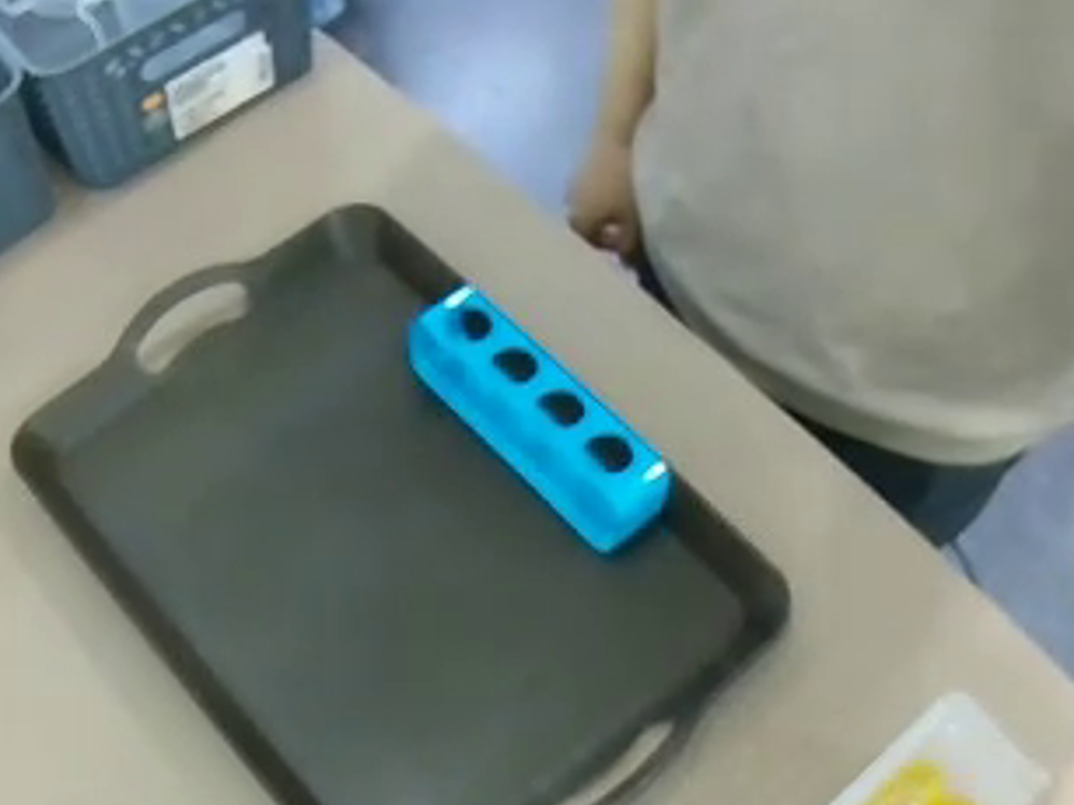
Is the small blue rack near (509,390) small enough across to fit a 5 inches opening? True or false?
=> true
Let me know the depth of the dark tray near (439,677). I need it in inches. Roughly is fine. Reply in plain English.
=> That's 27 inches.
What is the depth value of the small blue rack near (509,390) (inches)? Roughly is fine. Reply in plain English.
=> The depth is 27 inches.
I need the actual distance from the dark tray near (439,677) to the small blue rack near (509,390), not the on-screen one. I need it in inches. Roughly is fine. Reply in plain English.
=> Somewhere around 6 inches.
